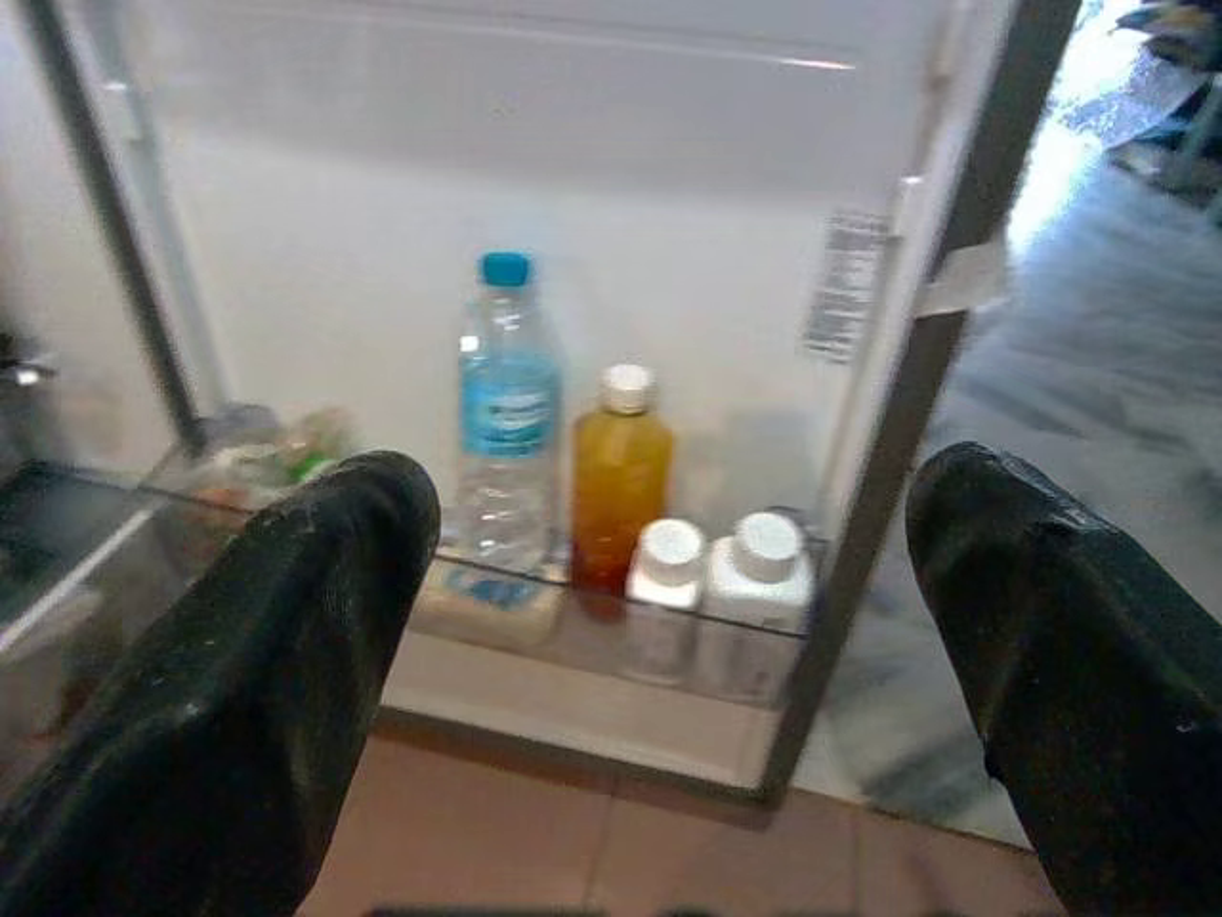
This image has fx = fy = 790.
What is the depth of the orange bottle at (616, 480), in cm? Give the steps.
Physical size ~ 6.3 cm
Edges: (571, 480), (669, 480)
Size in the image = 669 - 571 = 98 px
Distance = focal length * physical size / size in the image = 790 * 6.3 / 98 = 50.8 cm
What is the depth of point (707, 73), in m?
0.398
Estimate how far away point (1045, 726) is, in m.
0.071
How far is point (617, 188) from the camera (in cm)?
44.3
